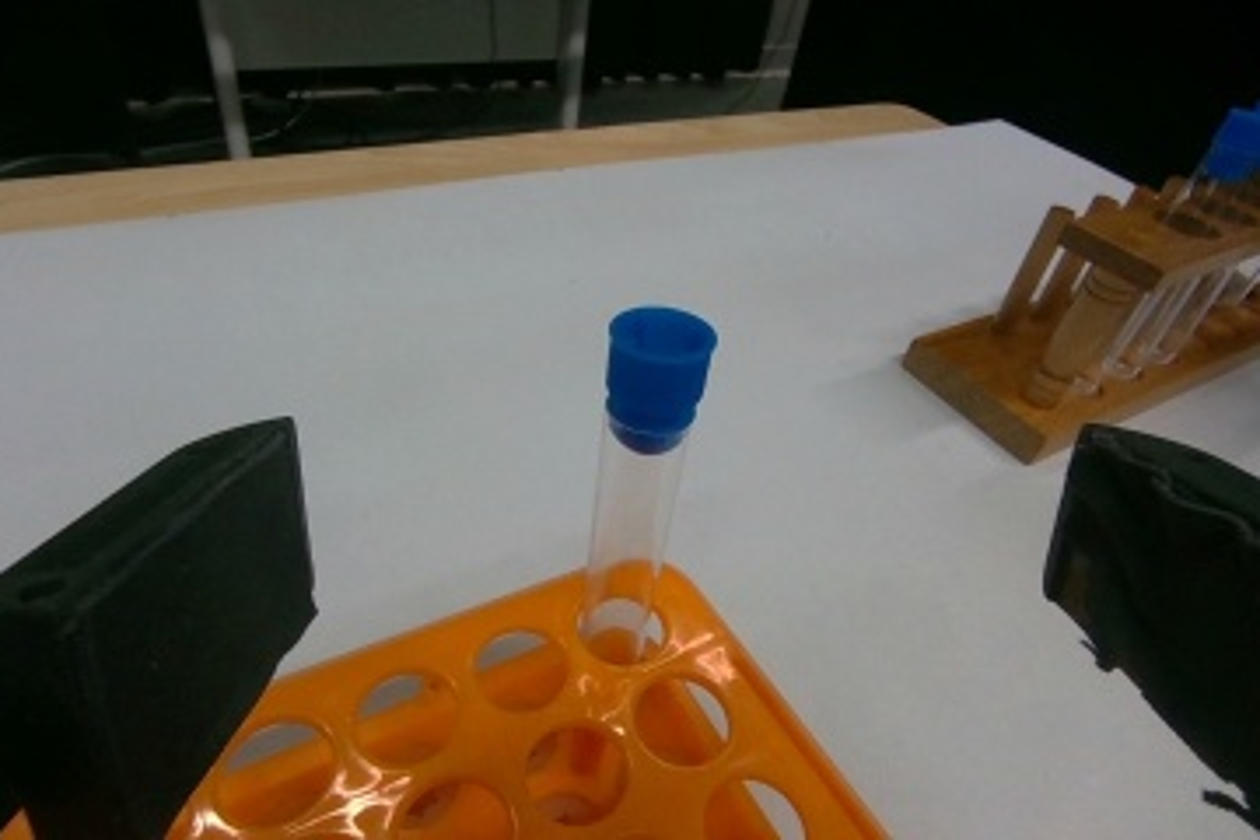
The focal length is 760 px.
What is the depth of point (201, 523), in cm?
6.8
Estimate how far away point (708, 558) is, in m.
0.23
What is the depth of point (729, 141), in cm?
55.5
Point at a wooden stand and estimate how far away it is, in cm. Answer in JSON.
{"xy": [1009, 365], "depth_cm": 31.2}
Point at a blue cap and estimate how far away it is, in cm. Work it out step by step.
Pixel: (663, 341)
Endpoints: (654, 453), (665, 310)
Span in the image = √((665 - 654)² + (453 - 310)²) = 143 px
Physical span ≈ 2.3 cm
Depth = focal length · physical span / span in the image = 760 · 2.3 / 143 = 12.2 cm
